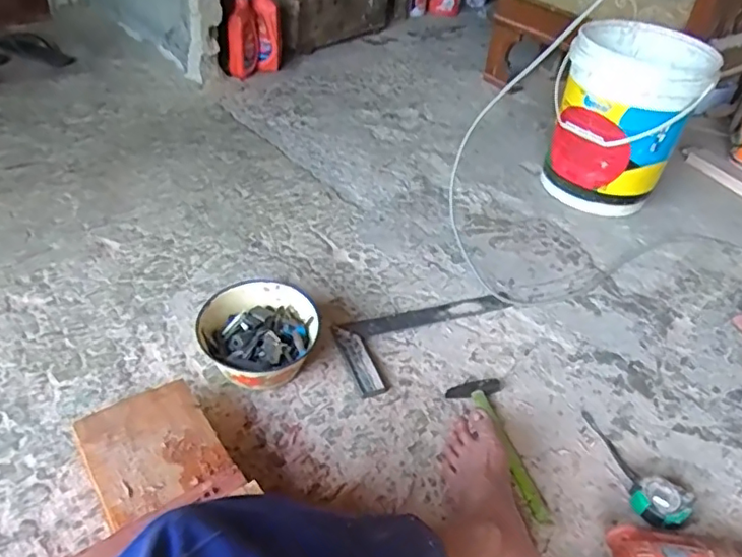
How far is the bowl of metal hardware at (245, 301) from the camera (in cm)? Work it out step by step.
Edge pixels: (195, 333), (319, 333)
Physical size ≈ 19.9 cm
Size in the image = 319 − 195 = 124 px
Focal length ≈ 590 px
Distance = focal length × physical size / size in the image = 590 × 19.9 / 124 = 94.7 cm
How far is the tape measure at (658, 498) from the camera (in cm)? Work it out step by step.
Edge pixels: (629, 502), (694, 502)
Physical size ≈ 8.9 cm
Size in the image = 694 − 629 = 65 px
Distance = focal length × physical size / size in the image = 590 × 8.9 / 65 = 80.8 cm
